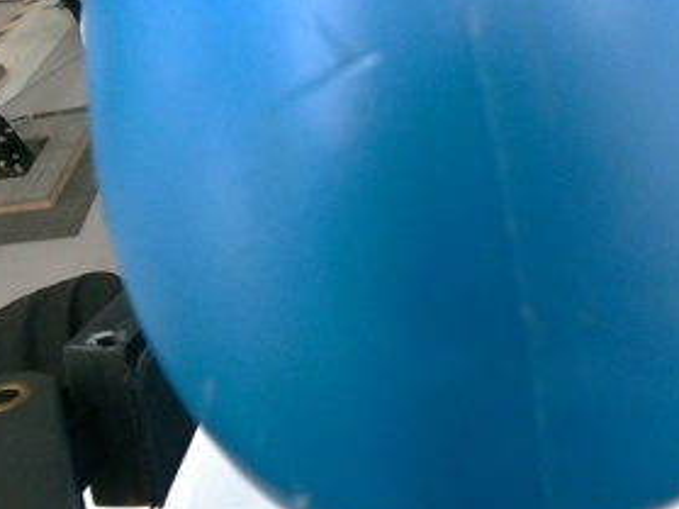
**Quick one: depth of the spot at [283, 30]? No need to be exact.**
2 inches

**Can you tell me whether the bottle at [436, 193] or the spot at [20, 57] is closer to the camera?**
the bottle at [436, 193]

**Please tell me the depth of the spot at [585, 485] as seen from the camera. No need to be exact.**
2 inches

**closest to cam between the spot at [3, 278] and the spot at [264, 147]?**
the spot at [264, 147]

**How far apart are the spot at [400, 59] and the spot at [585, 485] in real space, point to point? No need to be exact.**
2 inches

**How far apart, point to point, are the bottle at [436, 193] and the spot at [3, 278]? No need to be exact.**
56 inches

